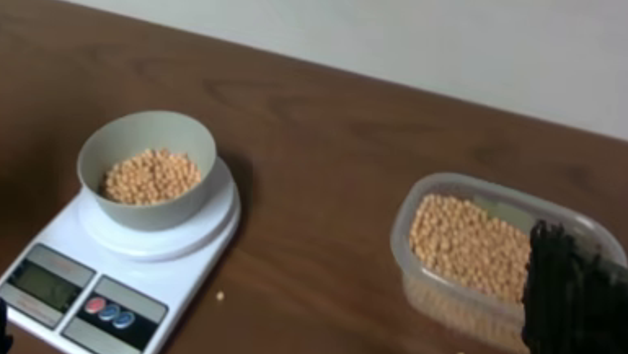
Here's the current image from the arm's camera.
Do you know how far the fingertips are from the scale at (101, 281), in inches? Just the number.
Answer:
14.8
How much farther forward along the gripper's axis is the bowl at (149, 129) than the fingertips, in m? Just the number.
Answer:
0.380
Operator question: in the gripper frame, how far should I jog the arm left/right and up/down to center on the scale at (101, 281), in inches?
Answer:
4.8 left, 9.4 down
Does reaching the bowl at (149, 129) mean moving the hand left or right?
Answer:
left
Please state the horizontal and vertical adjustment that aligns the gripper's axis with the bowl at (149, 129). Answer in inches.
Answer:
3.8 left, 6.2 down
